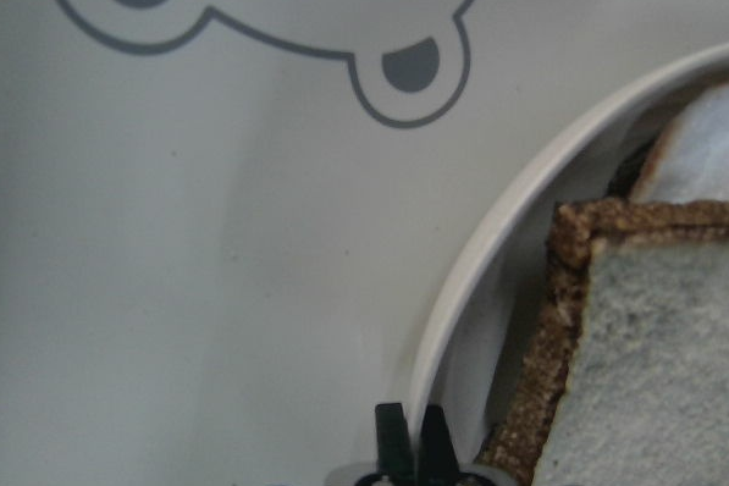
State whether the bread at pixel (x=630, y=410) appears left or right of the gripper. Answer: right
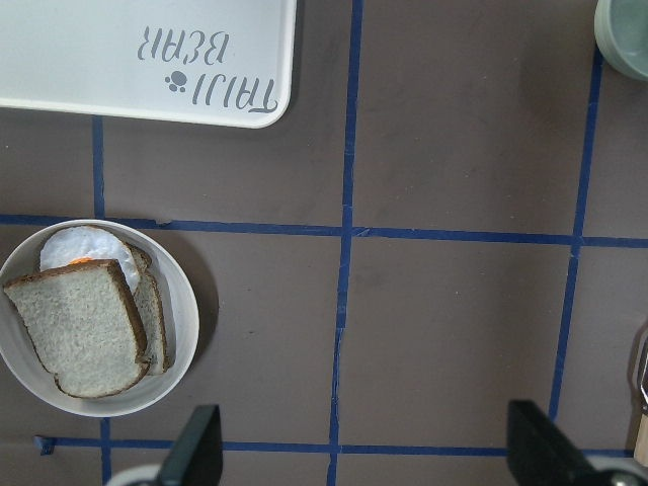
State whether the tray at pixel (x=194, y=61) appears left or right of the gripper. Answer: left
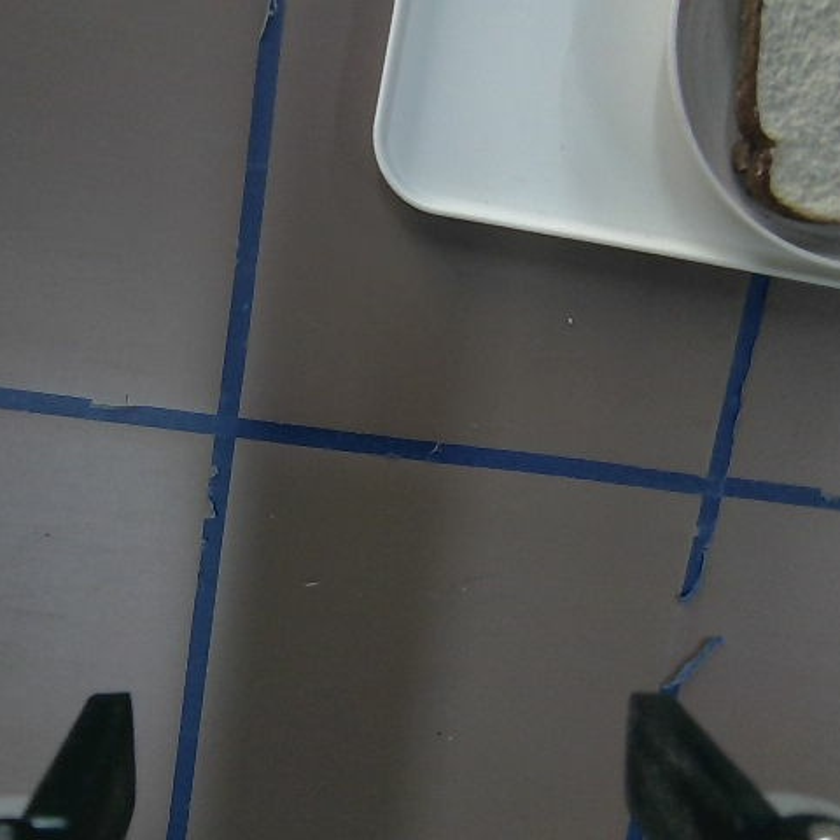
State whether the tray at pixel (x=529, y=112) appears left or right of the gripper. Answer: right
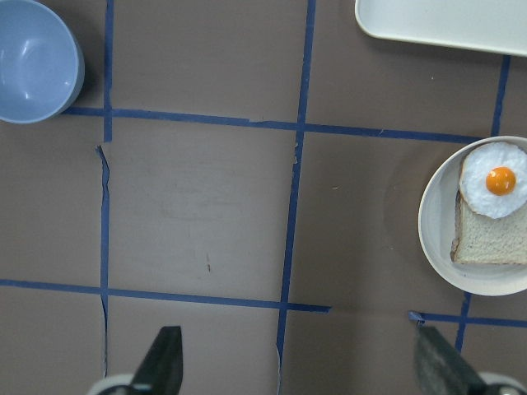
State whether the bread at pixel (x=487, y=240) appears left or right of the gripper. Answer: right
